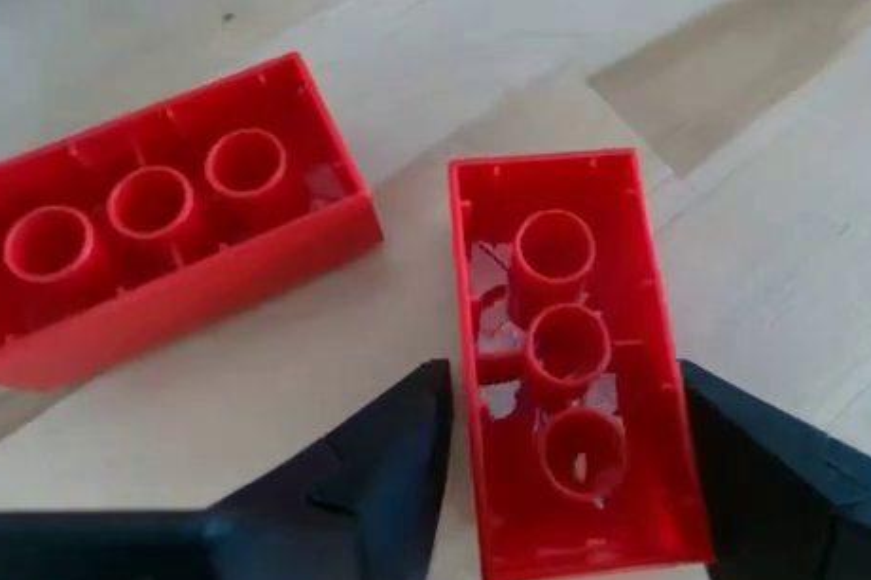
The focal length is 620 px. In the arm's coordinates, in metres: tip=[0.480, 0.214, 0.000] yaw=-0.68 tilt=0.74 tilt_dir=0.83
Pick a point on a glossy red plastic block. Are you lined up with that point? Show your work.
Glossy red plastic block: pixel (135, 230)
Going straight down, the gripper lands at: (567, 386)
Offset right in the picture ~ -0.072 m
Offset up in the picture ~ 0.020 m
Picture right, in the arm's axes = (cos(yaw), sin(yaw)) = (cos(-0.68), sin(-0.68)) = (0.778, -0.629)
Picture up, in the arm's axes = (-sin(yaw), cos(yaw)) = (0.629, 0.778)
Move = offset right * picture right + offset up * picture up = -0.072 * (0.778, -0.629) + 0.020 * (0.629, 0.778) = (-0.043, 0.061) m
Goal = tip + move = (0.480, 0.214) + (-0.043, 0.061) = (0.437, 0.275) m
Length of the move = sqrt((-0.043)**2 + 0.061**2) = 0.075 m
Lined up (within 0.02 m)? 0.075 >= 0.02, so no
